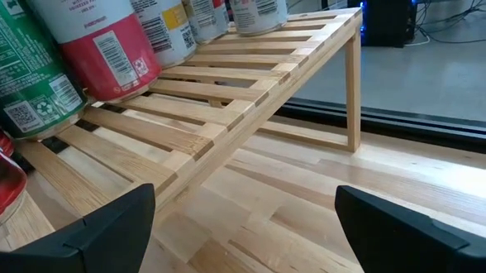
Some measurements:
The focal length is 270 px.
If the green can at 7,55 is handed over to where the red can at 95,28 sits, which way does it travel in the image, left or right? Answer: Right
Seen from the reverse side of a transparent slide of this photo, which side of the green can at 7,55 is the red can at 95,28 on: left or right? Answer: Left
